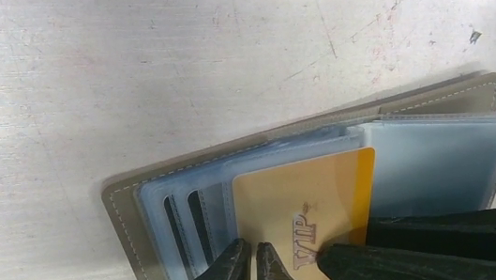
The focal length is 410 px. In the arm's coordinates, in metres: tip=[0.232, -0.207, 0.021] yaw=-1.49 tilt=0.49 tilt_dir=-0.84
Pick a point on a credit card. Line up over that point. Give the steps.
Credit card: at (305, 196)
Where the gripper would land: (238, 224)
Error right in the image ≈ 0.022 m
Error up in the image ≈ 0.015 m
Image right, in the arm's axes = (cos(yaw), sin(yaw)) = (cos(-1.49), sin(-1.49)) = (0.081, -0.997)
Image up, in the arm's axes = (-sin(yaw), cos(yaw)) = (0.997, 0.081)
Move = error right * image right + error up * image up = 0.022 * (0.081, -0.997) + 0.015 * (0.997, 0.081) = (0.017, -0.021) m
Goal = tip + move = (0.232, -0.207) + (0.017, -0.021) = (0.249, -0.228) m
Length of the move = sqrt(0.017^2 + (-0.021)^2) = 0.027 m
Lined up before moving (within 0.02 m)? 0.027 >= 0.02, so no
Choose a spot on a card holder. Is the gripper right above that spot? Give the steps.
Card holder: at (123, 208)
Where the gripper would land: (238, 224)
Error right in the image ≈ -0.040 m
Error up in the image ≈ 0.020 m
Image right, in the arm's axes = (cos(yaw), sin(yaw)) = (cos(-1.49), sin(-1.49)) = (0.081, -0.997)
Image up, in the arm's axes = (-sin(yaw), cos(yaw)) = (0.997, 0.081)
Move = error right * image right + error up * image up = -0.040 * (0.081, -0.997) + 0.020 * (0.997, 0.081) = (0.017, 0.042) m
Goal = tip + move = (0.232, -0.207) + (0.017, 0.042) = (0.249, -0.165) m
Length of the move = sqrt(0.017^2 + 0.042^2) = 0.045 m
Lined up (within 0.02 m)? 0.045 >= 0.02, so no
